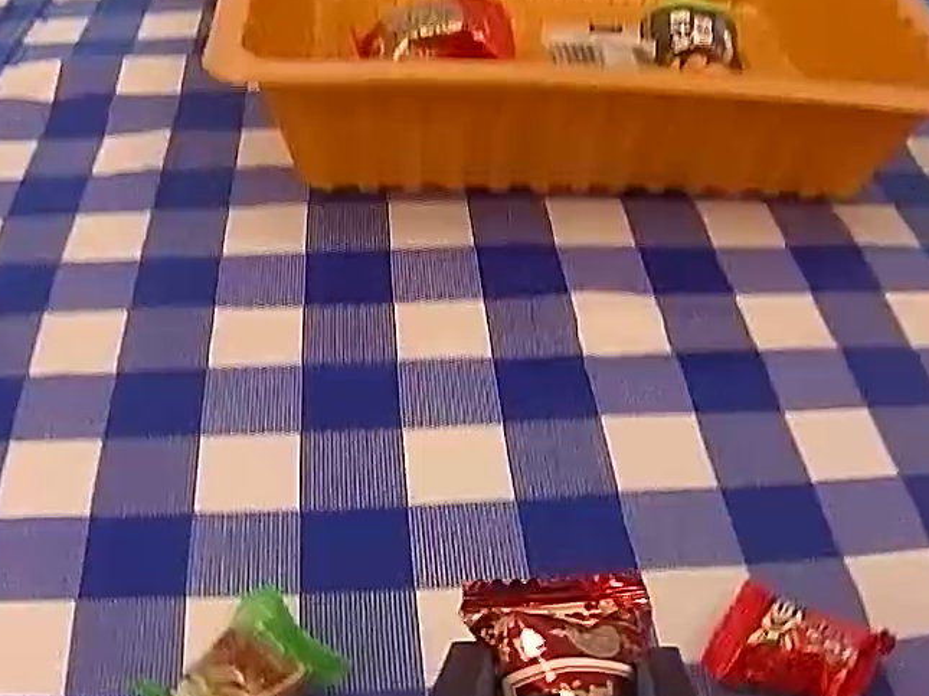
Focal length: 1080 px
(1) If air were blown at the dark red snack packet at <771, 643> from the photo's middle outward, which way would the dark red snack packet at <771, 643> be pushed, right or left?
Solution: right
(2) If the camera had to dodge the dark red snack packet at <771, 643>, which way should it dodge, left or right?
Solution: left
